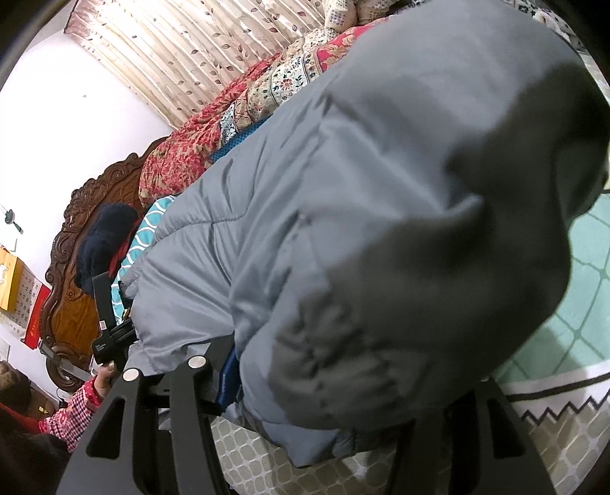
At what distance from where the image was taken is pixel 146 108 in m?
1.15

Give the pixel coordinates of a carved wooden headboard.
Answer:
[76, 236]

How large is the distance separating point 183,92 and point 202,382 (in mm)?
1772

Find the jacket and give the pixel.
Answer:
(381, 228)

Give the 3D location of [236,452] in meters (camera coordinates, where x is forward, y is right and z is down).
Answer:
(0.109, -0.045, 0.125)

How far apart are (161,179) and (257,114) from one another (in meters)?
0.65

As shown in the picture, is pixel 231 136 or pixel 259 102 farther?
pixel 231 136

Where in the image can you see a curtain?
(198, 53)

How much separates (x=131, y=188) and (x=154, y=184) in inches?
11.02

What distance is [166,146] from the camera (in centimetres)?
104.9

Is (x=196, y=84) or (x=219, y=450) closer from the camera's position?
(x=219, y=450)

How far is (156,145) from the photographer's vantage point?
1.20 meters

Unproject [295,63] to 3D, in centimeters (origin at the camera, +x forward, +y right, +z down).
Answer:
(51.4, -3.4, -58.2)

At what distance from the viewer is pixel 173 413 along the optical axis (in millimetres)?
48

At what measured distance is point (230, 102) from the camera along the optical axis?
0.94 m

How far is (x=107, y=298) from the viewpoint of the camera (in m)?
0.24

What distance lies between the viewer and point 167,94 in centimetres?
111.0

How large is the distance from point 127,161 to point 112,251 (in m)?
0.72

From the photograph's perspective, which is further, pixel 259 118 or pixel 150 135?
pixel 150 135

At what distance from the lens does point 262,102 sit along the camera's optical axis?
626 mm
